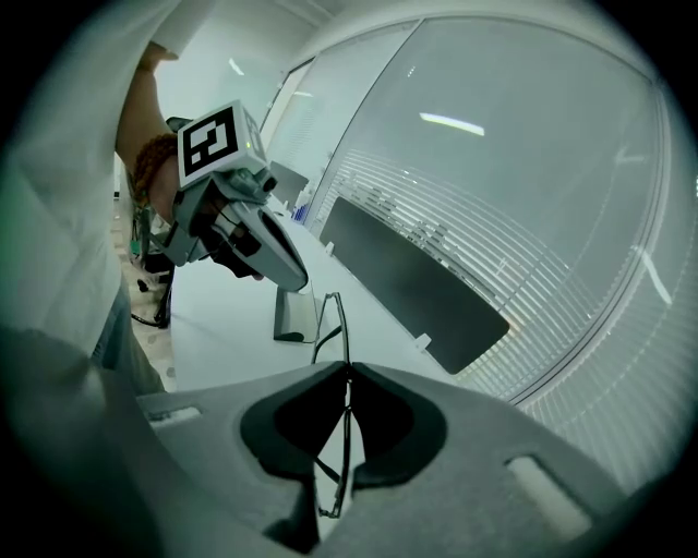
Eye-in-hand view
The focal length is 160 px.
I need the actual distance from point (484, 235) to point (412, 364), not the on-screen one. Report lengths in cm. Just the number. 41.0
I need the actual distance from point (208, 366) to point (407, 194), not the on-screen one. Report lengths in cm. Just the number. 69.8
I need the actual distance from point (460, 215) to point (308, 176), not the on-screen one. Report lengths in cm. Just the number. 86.5
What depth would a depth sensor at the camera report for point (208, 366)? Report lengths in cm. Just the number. 20.9
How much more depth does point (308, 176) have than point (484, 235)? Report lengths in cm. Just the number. 51.2
